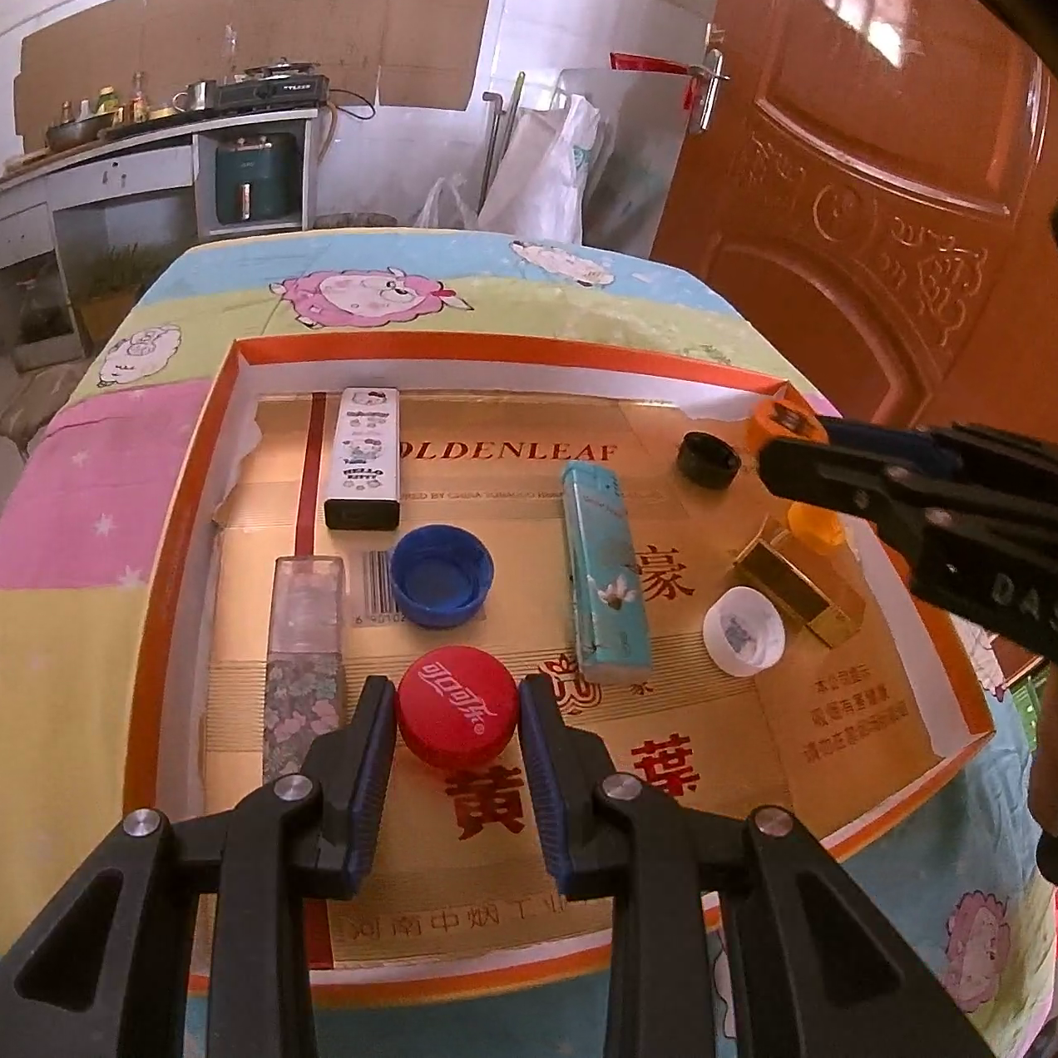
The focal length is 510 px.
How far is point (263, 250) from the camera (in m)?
0.361
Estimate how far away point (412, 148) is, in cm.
139.6
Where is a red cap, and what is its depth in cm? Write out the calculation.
Location: (458, 707)
Edge pixels: (457, 645), (457, 771)
Apparent size = 771 - 645 = 126 px
Physical size: about 3.1 cm
Depth = focal length * physical size / apparent size = 510 * 3.1 / 126 = 12.5 cm
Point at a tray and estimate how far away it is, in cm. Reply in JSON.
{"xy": [165, 560], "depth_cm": 12.6}
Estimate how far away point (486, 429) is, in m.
0.219
